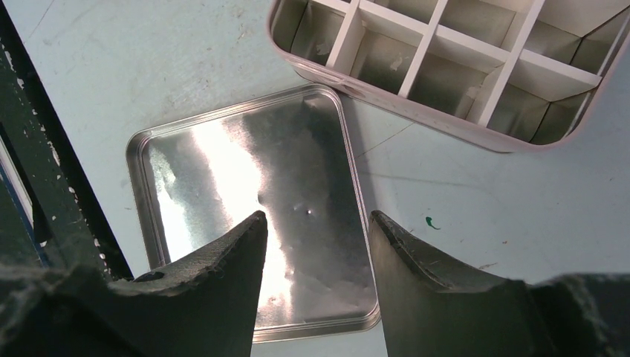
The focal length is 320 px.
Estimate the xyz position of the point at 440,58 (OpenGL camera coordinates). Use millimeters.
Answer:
(85, 83, -221)

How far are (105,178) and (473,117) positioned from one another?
0.30m

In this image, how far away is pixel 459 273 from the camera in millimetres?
76

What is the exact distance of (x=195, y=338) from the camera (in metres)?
0.06

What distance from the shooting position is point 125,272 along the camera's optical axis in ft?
0.94

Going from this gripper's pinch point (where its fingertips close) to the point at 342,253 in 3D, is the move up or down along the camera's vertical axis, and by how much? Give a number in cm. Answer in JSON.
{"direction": "down", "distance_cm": 3.9}

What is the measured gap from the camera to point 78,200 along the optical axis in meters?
0.29

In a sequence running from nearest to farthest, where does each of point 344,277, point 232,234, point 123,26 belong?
point 232,234 < point 344,277 < point 123,26

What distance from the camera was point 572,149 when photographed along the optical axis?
21.2 centimetres

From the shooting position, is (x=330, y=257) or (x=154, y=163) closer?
(x=330, y=257)

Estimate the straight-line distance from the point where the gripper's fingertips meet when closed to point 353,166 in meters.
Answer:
0.10

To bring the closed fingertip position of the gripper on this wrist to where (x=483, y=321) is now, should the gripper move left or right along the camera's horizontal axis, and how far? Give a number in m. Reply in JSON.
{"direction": "right", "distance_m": 0.027}

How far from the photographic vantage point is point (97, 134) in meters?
0.28

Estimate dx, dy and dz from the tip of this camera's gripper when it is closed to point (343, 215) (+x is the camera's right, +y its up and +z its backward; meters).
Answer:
(0.020, -0.010, -0.094)

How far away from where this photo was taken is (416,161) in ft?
0.76

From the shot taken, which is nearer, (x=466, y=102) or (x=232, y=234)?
(x=232, y=234)

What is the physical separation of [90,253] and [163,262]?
0.08 meters

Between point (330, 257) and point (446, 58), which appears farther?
point (330, 257)

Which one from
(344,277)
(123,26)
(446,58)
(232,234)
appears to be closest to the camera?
(232,234)

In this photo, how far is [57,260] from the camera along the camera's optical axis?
29.6 cm

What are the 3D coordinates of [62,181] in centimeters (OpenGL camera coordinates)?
(-23.6, -0.2, -29.1)

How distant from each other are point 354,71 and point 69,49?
258 mm

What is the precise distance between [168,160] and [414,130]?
0.660 feet

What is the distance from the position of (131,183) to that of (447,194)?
0.26m

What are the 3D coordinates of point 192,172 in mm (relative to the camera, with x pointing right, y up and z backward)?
(-105, 5, -267)

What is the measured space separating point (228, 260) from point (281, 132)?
171mm

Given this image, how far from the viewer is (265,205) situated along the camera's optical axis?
25.6cm
